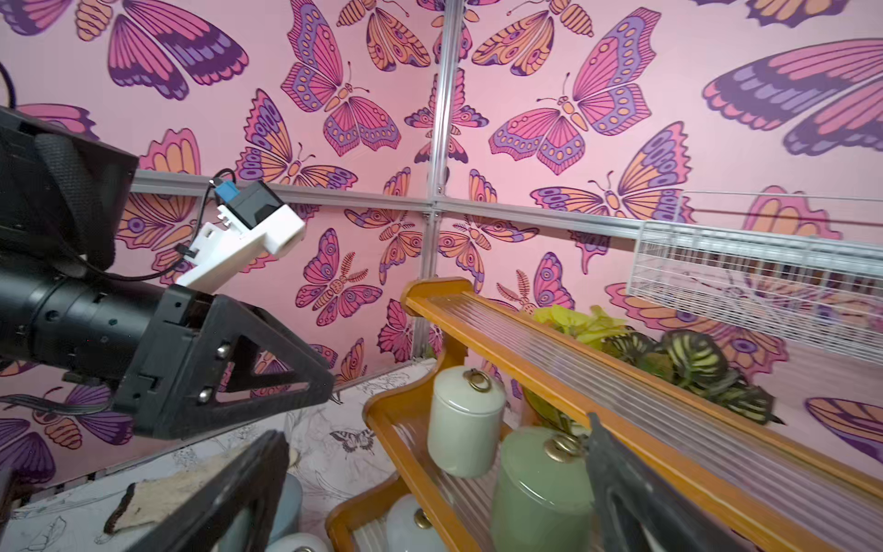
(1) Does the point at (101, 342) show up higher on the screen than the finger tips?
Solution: Yes.
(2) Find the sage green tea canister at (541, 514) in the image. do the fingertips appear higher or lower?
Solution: In the image, the fingertips appear higher than the sage green tea canister at (541, 514).
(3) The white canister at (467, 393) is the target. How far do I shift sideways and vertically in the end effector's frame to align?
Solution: To line the gripper up with the white canister at (467, 393) in its own frame, it should move 3.1 centimeters to the right and 14.4 centimeters down.
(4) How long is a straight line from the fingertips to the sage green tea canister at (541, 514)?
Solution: Around 17.6 centimeters to the sage green tea canister at (541, 514).
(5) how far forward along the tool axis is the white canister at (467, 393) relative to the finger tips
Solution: I'd say 15.6 centimeters.
